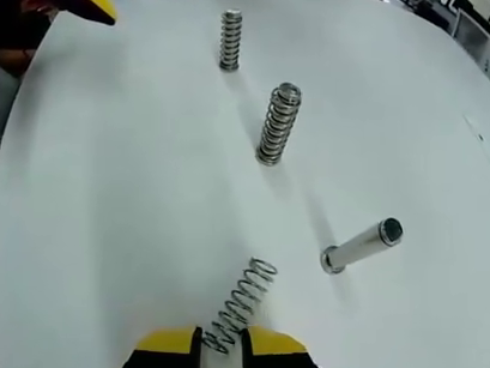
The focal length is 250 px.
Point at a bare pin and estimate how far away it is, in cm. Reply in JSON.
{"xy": [362, 245], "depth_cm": 9.9}
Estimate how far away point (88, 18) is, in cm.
13.9
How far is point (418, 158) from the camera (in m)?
0.172
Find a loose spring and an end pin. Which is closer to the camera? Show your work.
Loose spring: pixel (245, 301), depth ~ 12.9 cm
End pin: pixel (230, 40), depth ~ 16.3 cm
Comparison: 12.9 < 16.3
Closer: loose spring
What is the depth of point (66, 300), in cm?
12.4
